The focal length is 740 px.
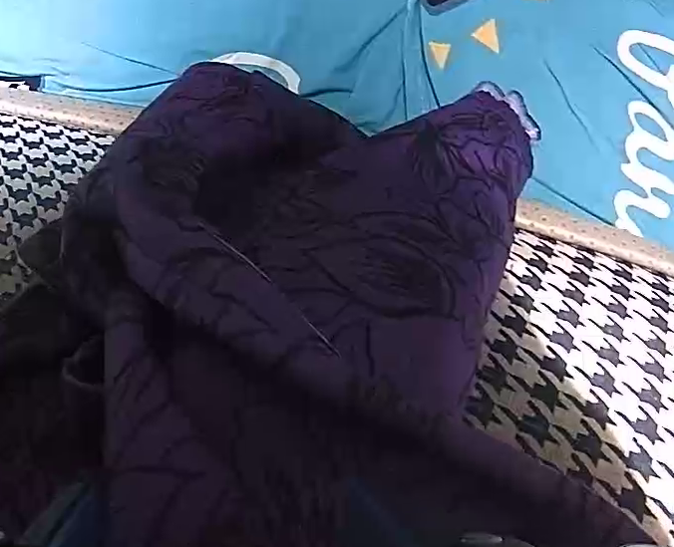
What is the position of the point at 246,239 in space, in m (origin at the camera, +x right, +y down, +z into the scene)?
(-0.037, -0.014, 0.307)

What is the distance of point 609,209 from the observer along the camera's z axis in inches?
18.19

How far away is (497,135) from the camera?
1.316 ft

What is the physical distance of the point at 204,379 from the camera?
0.802 ft

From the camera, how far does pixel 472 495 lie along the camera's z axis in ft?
0.67

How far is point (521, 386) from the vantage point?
0.32 metres

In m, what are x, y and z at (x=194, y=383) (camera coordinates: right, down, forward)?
(-0.046, 0.036, 0.237)

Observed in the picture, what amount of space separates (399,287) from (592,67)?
0.26m

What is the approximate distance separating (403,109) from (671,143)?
0.18m

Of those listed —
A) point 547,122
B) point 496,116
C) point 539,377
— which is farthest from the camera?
point 547,122

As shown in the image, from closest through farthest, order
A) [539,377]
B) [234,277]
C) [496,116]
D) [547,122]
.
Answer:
[234,277] < [539,377] < [496,116] < [547,122]

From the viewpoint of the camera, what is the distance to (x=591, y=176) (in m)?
0.46

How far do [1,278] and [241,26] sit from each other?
0.27 metres

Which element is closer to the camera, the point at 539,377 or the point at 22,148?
the point at 539,377

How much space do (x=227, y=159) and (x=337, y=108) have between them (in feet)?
0.62

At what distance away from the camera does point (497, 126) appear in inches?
15.98

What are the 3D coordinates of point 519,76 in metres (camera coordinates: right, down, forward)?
(0.121, -0.128, 0.463)

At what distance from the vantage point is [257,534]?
18.7cm

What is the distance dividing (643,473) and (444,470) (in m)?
0.12

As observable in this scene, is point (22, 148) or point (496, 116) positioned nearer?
point (496, 116)

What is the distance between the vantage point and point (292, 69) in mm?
509

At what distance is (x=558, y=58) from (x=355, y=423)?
331mm

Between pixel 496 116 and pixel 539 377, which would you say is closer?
pixel 539 377
